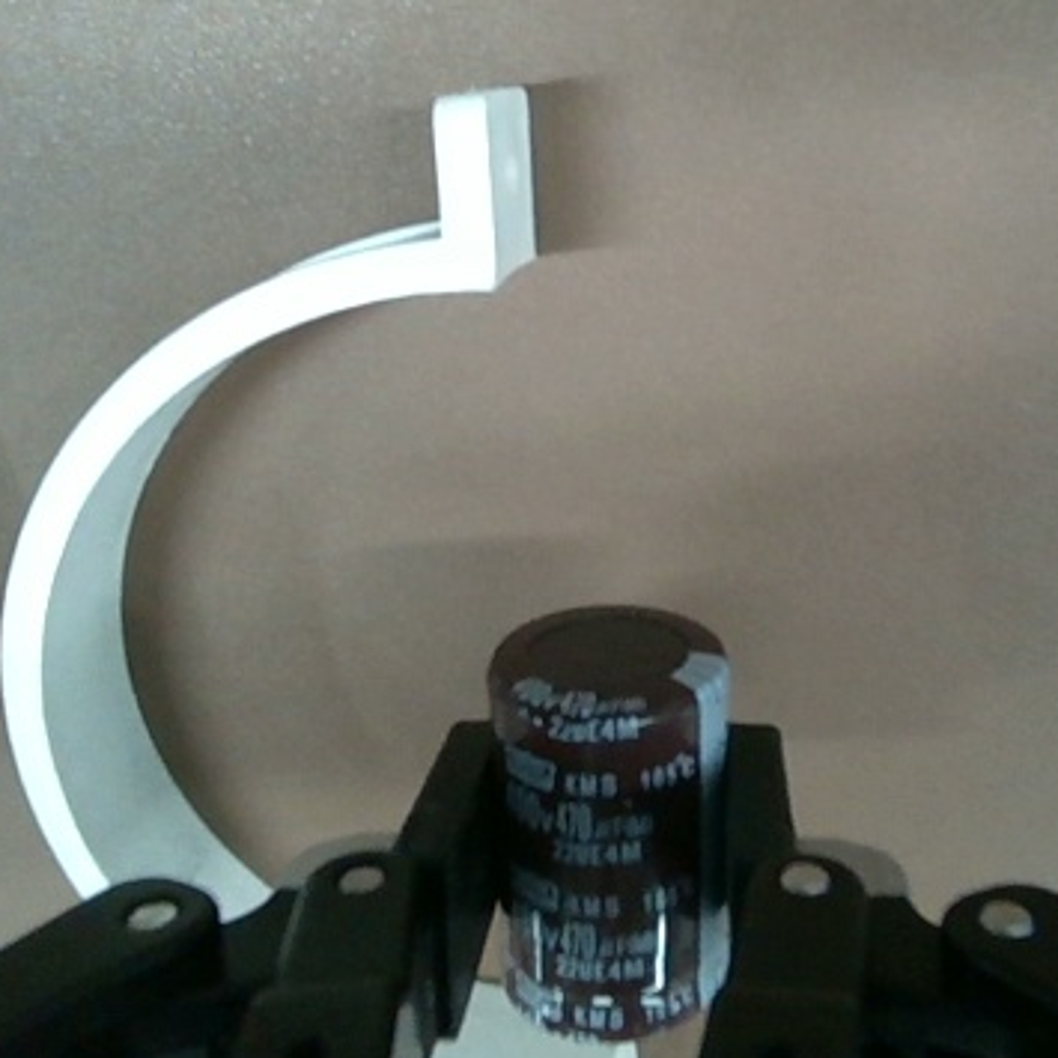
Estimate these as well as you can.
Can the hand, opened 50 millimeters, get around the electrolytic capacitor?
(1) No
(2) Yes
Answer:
2
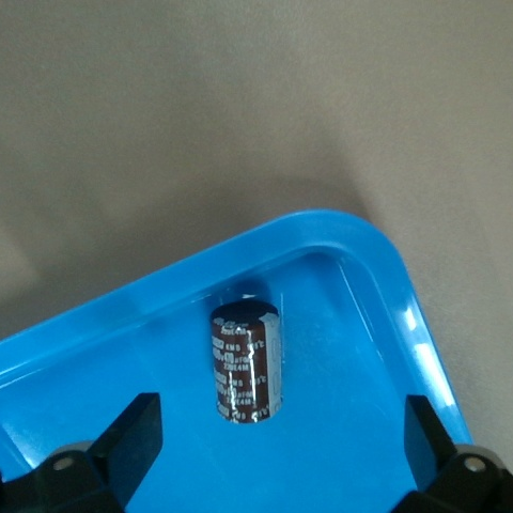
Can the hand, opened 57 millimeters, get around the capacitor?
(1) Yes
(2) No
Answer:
1
